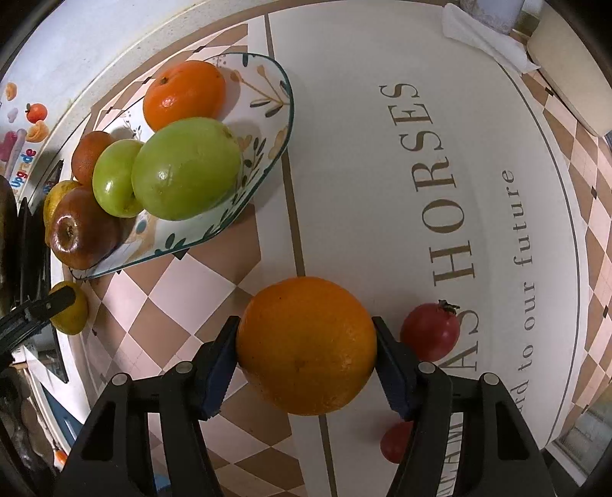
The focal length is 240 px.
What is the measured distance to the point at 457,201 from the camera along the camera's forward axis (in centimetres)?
11.8

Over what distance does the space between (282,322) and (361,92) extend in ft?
0.511

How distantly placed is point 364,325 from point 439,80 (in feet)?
0.611

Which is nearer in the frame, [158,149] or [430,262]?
[158,149]

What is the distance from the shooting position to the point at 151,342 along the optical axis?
15.5 cm

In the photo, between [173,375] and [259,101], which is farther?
[259,101]

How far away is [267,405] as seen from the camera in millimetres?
134

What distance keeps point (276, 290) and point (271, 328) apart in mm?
17

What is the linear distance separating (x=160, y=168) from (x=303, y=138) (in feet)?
0.294

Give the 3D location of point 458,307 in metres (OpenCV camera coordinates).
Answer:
(0.087, 0.027, 0.111)

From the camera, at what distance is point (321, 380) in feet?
0.260

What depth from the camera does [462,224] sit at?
0.383ft

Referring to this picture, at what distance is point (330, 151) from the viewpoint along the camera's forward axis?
13.4 cm

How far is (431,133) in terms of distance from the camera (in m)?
0.122

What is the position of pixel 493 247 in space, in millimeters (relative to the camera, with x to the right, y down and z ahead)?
(117, -8, 112)

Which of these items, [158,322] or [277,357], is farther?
[158,322]

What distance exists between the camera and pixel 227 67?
0.130 metres

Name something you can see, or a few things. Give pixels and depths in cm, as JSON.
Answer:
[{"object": "red tomato", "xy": [431, 333], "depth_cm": 9.7}]
